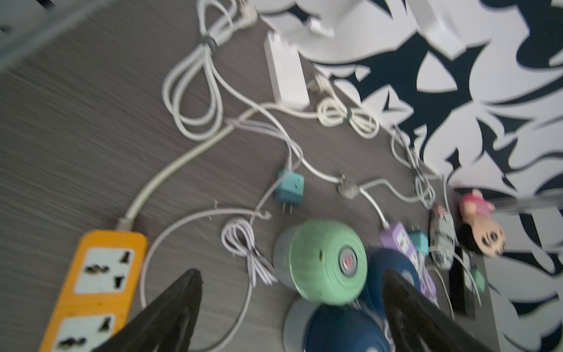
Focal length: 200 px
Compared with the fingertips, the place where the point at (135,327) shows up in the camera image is lower.
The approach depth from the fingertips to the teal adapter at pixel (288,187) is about 20 cm.
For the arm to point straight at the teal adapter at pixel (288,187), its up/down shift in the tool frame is 7 cm down.
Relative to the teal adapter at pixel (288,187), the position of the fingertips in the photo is lower.
